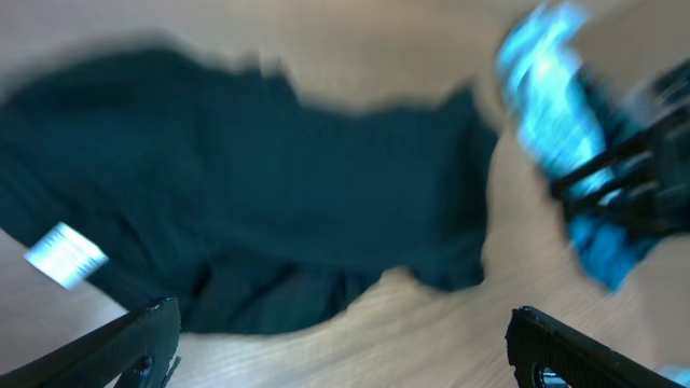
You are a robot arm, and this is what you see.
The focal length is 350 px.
Q1. Scanning sideways across the image, starting from which edge, left or right, would the small white tag at <66, 257> turn up later?
A1. right

Q2. Should the camera pan right to bring the small white tag at <66, 257> to the centre of the shot?
A2. no

